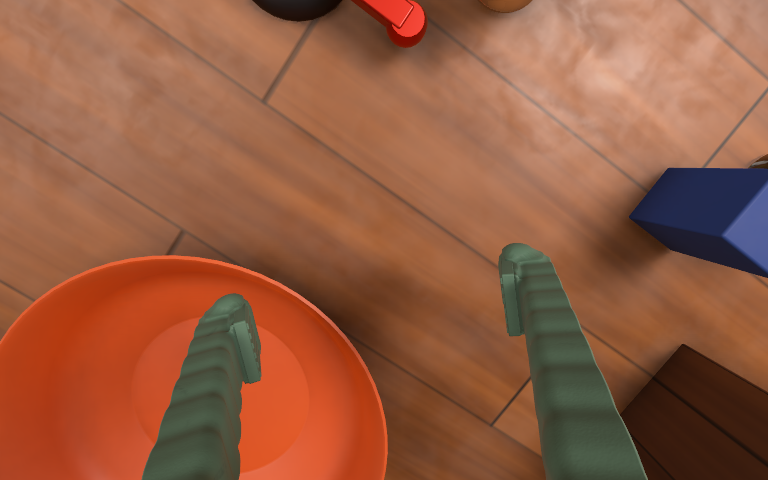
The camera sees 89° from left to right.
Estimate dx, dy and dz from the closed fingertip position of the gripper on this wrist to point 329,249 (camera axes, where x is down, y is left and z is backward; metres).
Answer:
(-0.028, 0.041, -0.092)

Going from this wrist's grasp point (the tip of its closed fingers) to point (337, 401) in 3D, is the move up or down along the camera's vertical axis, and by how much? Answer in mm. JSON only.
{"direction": "down", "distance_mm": 99}

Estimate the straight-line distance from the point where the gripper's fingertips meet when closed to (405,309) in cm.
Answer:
10.9

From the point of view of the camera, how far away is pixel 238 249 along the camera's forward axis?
1.053ft

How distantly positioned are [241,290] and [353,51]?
0.658ft

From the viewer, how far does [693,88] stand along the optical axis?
307 mm

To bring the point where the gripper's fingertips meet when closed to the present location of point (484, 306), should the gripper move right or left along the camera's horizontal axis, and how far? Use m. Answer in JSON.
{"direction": "right", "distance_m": 0.089}

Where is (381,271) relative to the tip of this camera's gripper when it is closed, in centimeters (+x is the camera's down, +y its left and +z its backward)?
(-0.9, -0.1, -9.7)

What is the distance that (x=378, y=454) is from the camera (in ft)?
0.940

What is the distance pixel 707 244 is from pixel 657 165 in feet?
0.274

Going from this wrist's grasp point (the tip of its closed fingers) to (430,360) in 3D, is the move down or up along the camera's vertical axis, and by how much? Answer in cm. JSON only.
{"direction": "down", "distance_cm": 6.9}

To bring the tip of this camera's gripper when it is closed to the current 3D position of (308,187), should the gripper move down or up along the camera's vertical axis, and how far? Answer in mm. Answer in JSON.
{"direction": "up", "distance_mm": 77}

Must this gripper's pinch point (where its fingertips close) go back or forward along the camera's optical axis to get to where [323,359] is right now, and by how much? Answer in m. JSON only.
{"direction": "forward", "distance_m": 0.091}

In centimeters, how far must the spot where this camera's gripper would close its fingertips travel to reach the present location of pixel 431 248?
10.7

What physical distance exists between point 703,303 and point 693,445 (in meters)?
0.119

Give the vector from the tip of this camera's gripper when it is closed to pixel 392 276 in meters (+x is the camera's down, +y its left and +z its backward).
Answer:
(-0.005, -0.011, -0.098)

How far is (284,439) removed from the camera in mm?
347

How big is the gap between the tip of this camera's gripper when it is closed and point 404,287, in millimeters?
102

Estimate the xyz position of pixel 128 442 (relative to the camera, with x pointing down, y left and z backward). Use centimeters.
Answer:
(17.3, 21.8, -33.7)

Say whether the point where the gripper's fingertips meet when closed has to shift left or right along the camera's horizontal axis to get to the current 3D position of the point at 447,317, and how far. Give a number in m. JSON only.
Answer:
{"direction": "right", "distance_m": 0.058}
